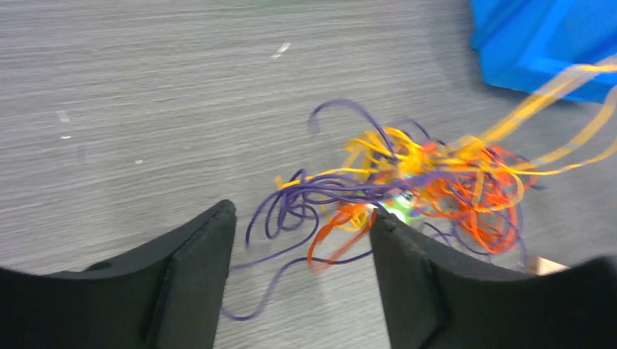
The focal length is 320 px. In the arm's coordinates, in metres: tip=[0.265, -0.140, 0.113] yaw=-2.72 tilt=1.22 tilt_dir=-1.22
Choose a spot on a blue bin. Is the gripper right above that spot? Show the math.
Blue bin: at (536, 36)
Going straight down, the gripper lands at: (278, 242)
Error right in the picture ≈ 0.202 m
Error up in the picture ≈ 0.165 m
Picture right, in the arm's axes = (cos(yaw), sin(yaw)) = (cos(-2.72), sin(-2.72)) = (-0.912, -0.409)
Picture up, in the arm's axes = (-sin(yaw), cos(yaw)) = (0.409, -0.912)
Move = error right × picture right + error up × picture up = 0.202 × (-0.912, -0.409) + 0.165 × (0.409, -0.912) = (-0.117, -0.233) m
Goal = tip + move = (0.265, -0.140) + (-0.117, -0.233) = (0.148, -0.373) m
Length of the move = √((-0.117)² + (-0.233)²) = 0.261 m
Lined up (within 0.02 m)? 0.261 ≥ 0.02, so no
